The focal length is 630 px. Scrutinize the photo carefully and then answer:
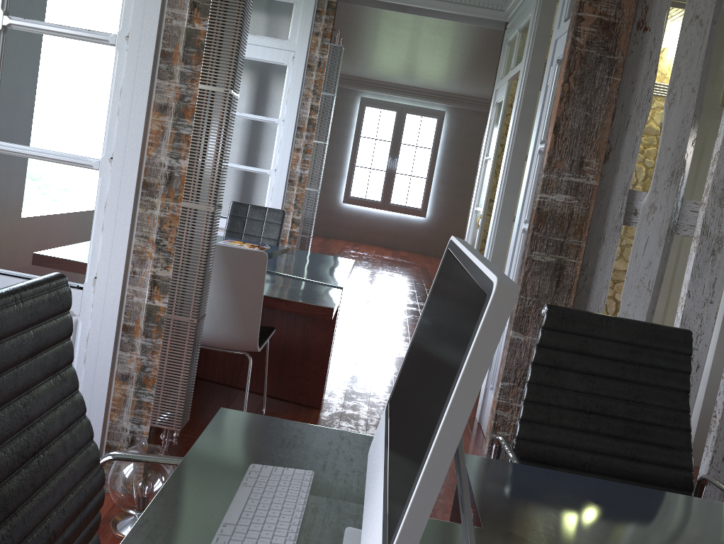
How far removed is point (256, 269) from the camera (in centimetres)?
255

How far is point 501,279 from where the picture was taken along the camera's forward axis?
0.62m

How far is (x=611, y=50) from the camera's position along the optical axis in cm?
192

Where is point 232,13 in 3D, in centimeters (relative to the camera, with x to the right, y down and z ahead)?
(-43, -85, 203)

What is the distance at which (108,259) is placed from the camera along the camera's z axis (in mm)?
2205

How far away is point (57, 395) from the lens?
111cm

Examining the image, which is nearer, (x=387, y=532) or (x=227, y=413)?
(x=387, y=532)

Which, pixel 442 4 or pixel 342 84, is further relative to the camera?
pixel 342 84

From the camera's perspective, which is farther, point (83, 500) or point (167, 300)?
point (167, 300)

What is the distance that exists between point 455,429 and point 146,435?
1912 millimetres

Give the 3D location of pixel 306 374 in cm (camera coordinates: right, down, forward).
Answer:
(-30, 56, 344)

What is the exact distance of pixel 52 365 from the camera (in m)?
1.10

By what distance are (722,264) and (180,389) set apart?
1.88m

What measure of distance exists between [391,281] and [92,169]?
6063 millimetres

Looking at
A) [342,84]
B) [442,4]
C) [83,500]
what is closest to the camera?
[83,500]

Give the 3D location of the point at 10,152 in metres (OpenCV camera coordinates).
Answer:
(-1.24, -0.42, 2.18)

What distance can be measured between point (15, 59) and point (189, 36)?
63 centimetres

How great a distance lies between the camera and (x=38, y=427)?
1048 mm

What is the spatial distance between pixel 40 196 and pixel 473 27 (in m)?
5.37

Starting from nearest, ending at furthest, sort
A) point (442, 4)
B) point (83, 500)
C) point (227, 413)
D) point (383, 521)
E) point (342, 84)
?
1. point (383, 521)
2. point (83, 500)
3. point (227, 413)
4. point (442, 4)
5. point (342, 84)

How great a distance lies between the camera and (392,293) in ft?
23.7

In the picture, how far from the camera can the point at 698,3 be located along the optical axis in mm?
1934

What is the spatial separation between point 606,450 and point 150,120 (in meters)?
1.76
